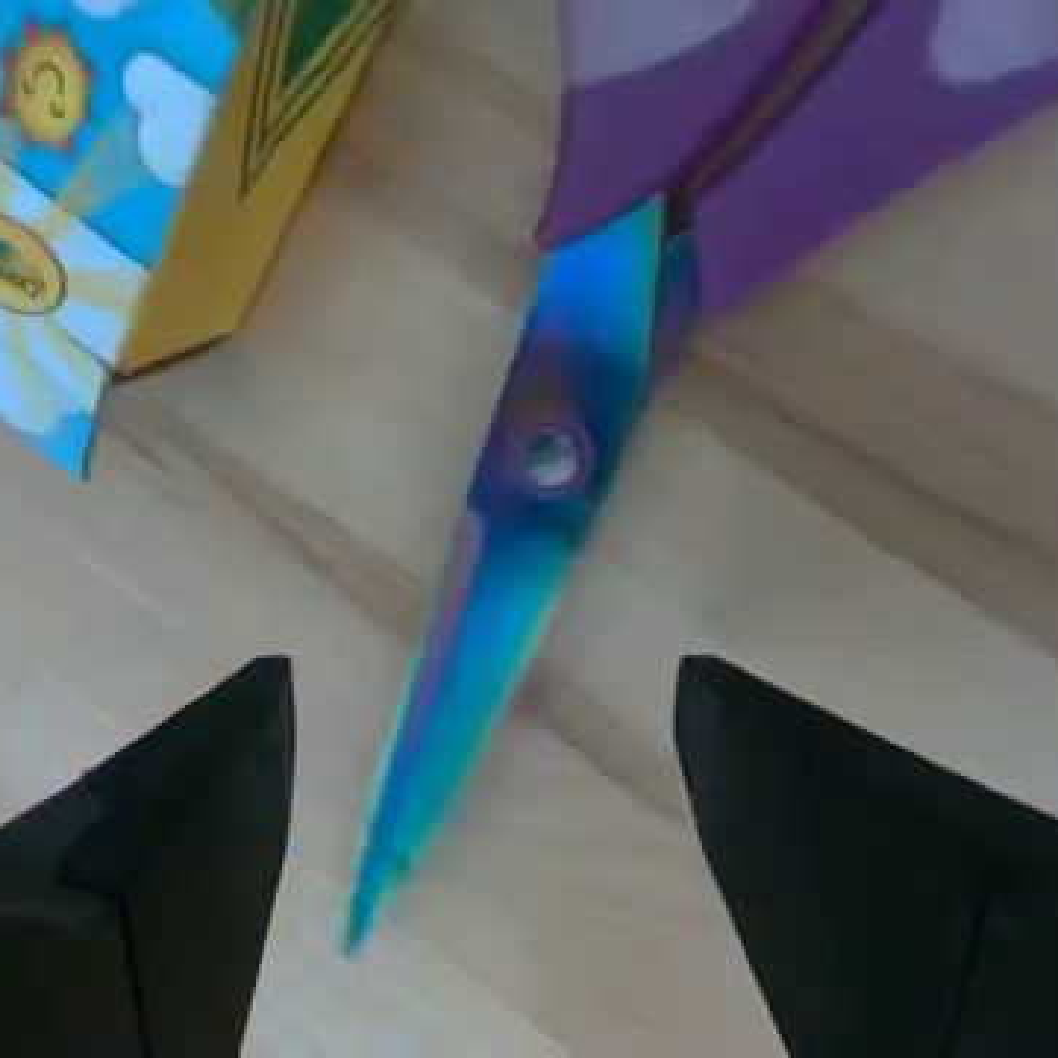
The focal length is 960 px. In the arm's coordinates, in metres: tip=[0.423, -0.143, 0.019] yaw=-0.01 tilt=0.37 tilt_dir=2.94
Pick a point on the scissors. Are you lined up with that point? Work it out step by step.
Scissors: pixel (765, 113)
Going straight down, the gripper lands at: (525, 652)
Offset right in the image ≈ 0.024 m
Offset up in the image ≈ 0.063 m
Image right, in the arm's axes = (cos(yaw), sin(yaw)) = (cos(-0.01), sin(-0.01)) = (1.000, -0.010)
Image up, in the arm's axes = (-sin(yaw), cos(yaw)) = (0.010, 1.000)
Move = offset right × image right + offset up × image up = 0.024 × (1.000, -0.010) + 0.063 × (0.010, 1.000) = (0.025, 0.063) m
Target = tip + move = (0.423, -0.143) + (0.025, 0.063) = (0.448, -0.080) m
Distance to move = √(0.025² + 0.063²) = 0.068 m
Lined up (within 0.02 m)? 0.068 ≥ 0.02, so no
